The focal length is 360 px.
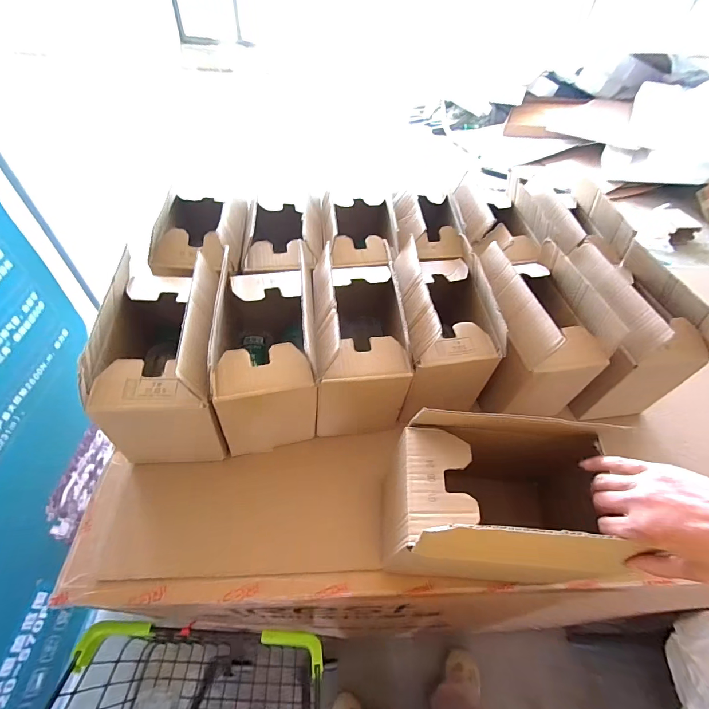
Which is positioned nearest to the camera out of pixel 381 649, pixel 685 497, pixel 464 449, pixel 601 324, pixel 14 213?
pixel 685 497

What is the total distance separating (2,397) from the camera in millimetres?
644

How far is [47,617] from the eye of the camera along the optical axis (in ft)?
2.584

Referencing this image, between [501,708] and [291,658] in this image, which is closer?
[291,658]

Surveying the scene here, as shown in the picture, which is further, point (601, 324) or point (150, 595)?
point (601, 324)

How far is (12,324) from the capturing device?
2.126 ft

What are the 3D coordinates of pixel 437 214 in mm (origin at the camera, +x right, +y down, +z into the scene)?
(179, -300, 768)

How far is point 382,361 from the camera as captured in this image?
0.490 meters

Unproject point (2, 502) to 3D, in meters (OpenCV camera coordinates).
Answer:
(-0.652, 0.274, 0.663)

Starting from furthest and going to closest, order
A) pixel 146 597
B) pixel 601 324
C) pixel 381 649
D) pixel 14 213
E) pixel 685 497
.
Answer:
1. pixel 381 649
2. pixel 14 213
3. pixel 601 324
4. pixel 146 597
5. pixel 685 497

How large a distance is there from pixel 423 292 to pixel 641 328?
0.314 m

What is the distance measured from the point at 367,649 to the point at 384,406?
842mm

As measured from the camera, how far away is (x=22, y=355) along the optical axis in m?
0.675

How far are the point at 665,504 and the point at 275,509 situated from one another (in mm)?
451

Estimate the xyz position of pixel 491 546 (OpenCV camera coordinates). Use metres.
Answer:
(0.175, 0.246, 0.460)

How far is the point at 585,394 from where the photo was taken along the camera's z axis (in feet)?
1.984

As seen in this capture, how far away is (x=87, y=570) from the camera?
446 millimetres

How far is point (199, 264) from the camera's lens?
48.5 cm

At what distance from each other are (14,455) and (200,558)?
1.614 feet

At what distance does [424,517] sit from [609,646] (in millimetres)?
1203

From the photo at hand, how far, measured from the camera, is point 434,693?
95.8 cm

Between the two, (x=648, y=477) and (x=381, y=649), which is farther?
(x=381, y=649)

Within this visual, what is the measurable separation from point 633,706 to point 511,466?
108.1cm
